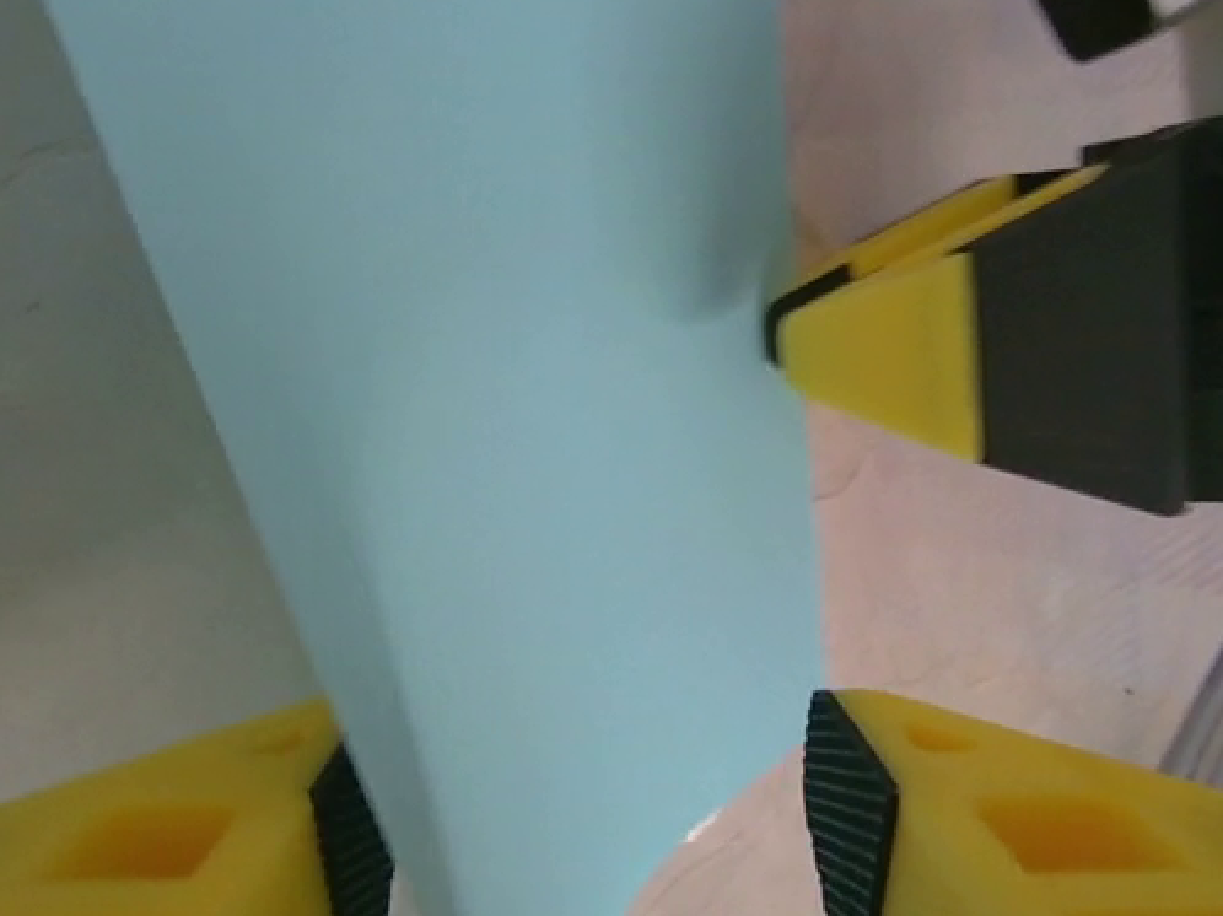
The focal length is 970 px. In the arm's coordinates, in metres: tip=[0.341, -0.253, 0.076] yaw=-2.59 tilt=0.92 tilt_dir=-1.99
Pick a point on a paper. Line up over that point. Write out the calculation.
Paper: pixel (430, 77)
Spot straight below the gripper: (293, 636)
Offset right in the picture ≈ 0.021 m
Offset up in the picture ≈ 0.081 m
Picture right, in the arm's axes = (cos(yaw), sin(yaw)) = (cos(-2.59), sin(-2.59)) = (-0.852, -0.524)
Picture up, in the arm's axes = (-sin(yaw), cos(yaw)) = (0.524, -0.852)
Move = offset right * picture right + offset up * picture up = 0.021 * (-0.852, -0.524) + 0.081 * (0.524, -0.852) = (0.025, -0.080) m
New position = tip + move = (0.341, -0.253) + (0.025, -0.080) = (0.366, -0.333) m
Distance to move = sqrt(0.025^2 + (-0.080)^2) = 0.084 m
Already lined up (within 0.02 m)? 0.084 >= 0.02, so no
